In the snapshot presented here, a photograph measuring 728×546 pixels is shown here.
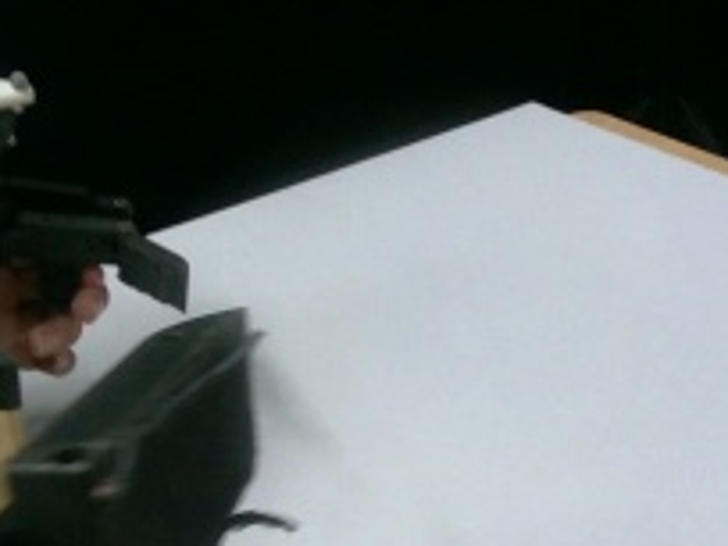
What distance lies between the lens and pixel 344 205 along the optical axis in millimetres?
630

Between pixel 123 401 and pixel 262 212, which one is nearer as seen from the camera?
pixel 123 401

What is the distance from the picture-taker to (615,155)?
0.620 m

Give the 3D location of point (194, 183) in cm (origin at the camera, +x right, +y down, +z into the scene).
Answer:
(-27.1, -14.4, 133.3)

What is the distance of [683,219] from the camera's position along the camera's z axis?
20.34 inches

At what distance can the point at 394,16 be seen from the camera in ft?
4.521

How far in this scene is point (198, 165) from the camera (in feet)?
4.353

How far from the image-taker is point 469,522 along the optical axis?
331mm

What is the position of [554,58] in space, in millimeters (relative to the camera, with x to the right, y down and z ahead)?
(394, -437, 1578)

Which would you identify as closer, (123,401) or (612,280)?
(123,401)

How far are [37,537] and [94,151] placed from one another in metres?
1.267

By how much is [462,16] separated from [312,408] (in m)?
1.171

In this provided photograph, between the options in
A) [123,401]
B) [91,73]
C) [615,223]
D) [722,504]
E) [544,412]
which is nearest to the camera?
[123,401]

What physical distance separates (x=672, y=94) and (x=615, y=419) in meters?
1.404

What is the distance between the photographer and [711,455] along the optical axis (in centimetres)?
33.4

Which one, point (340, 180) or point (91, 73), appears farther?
point (91, 73)

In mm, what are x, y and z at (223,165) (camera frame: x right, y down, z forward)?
(-227, -175, 1343)

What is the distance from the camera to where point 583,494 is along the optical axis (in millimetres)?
331

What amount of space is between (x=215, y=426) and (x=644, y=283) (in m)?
0.422

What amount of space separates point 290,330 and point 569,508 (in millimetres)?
222

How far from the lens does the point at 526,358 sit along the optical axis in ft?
1.385

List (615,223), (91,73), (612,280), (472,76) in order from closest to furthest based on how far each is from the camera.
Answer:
(612,280), (615,223), (91,73), (472,76)

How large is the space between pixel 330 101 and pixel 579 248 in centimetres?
94.2
